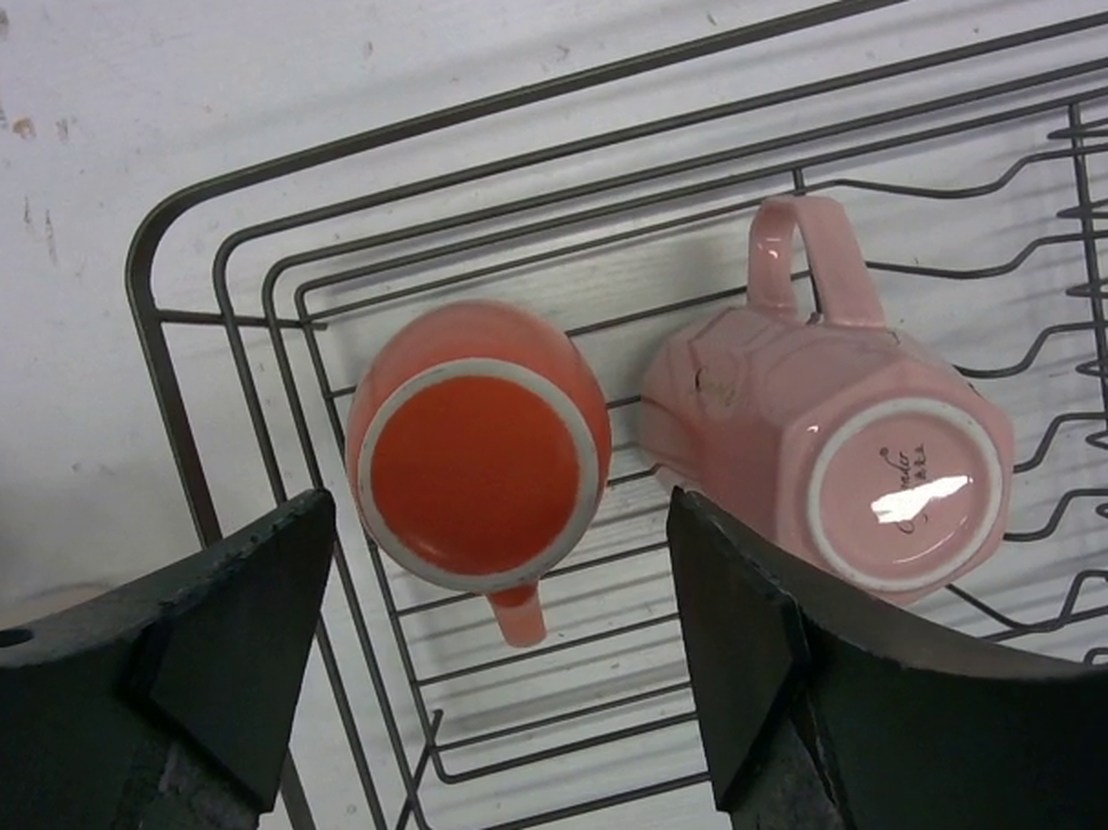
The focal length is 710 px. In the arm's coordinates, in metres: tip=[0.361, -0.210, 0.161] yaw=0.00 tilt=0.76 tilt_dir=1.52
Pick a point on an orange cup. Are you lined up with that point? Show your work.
Orange cup: at (479, 449)
Where the gripper would land if lowered straight down: (495, 518)
Offset right in the image ~ -0.004 m
Offset up in the image ~ 0.017 m
Image right, in the arm's axes = (cos(yaw), sin(yaw)) = (cos(0.00), sin(0.00)) = (1.000, 0.000)
Image up, in the arm's axes = (-sin(yaw), cos(yaw)) = (0.000, 1.000)
Move = offset right * image right + offset up * image up = -0.004 * (1.000, 0.000) + 0.017 * (0.000, 1.000) = (-0.004, 0.017) m
Target = tip + move = (0.361, -0.210) + (-0.004, 0.017) = (0.357, -0.193) m
Length of the move = sqrt((-0.004)**2 + 0.017**2) = 0.017 m
Lined up (within 0.02 m)? 0.017 < 0.02, so yes
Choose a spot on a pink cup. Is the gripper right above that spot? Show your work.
Pink cup: at (835, 449)
Where the gripper would land if lowered straight down: (495, 518)
Offset right in the image ~ 0.080 m
Offset up in the image ~ 0.018 m
Image right, in the arm's axes = (cos(yaw), sin(yaw)) = (cos(0.00), sin(0.00)) = (1.000, 0.000)
Image up, in the arm's axes = (-sin(yaw), cos(yaw)) = (0.000, 1.000)
Move = offset right * image right + offset up * image up = 0.080 * (1.000, 0.000) + 0.018 * (0.000, 1.000) = (0.080, 0.018) m
Target = tip + move = (0.361, -0.210) + (0.080, 0.018) = (0.441, -0.192) m
Length of the move = sqrt(0.080**2 + 0.018**2) = 0.082 m
Lined up (within 0.02 m)? 0.082 >= 0.02, so no
